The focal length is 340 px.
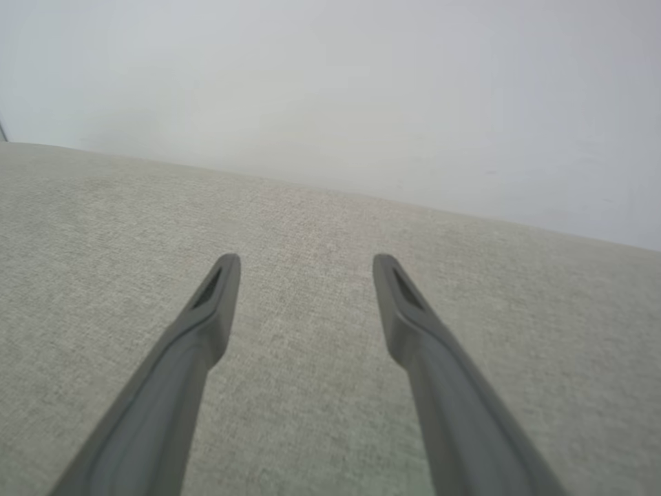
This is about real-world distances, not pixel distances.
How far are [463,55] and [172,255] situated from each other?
0.39 meters

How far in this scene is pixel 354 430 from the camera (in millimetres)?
120

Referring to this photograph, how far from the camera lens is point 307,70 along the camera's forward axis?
1.473ft

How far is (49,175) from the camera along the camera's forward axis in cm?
30.2

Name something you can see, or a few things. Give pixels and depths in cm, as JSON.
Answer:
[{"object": "light wall", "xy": [345, 90], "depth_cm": 44.8}]

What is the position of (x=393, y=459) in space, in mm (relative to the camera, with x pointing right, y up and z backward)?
(21, -71, -113)

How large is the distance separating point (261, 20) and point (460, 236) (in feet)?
1.29

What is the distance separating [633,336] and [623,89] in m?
0.34

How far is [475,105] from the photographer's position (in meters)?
0.42

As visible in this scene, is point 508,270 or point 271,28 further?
point 271,28

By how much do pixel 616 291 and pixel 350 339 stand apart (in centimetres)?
16.8

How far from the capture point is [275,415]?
0.12m

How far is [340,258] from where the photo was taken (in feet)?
0.69

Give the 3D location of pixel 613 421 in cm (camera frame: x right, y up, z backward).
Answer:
(10.8, -6.6, -13.2)

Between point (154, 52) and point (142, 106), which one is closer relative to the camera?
point (154, 52)

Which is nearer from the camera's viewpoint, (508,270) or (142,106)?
(508,270)

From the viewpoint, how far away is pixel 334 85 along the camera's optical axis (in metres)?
0.45

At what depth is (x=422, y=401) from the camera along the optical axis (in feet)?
0.24
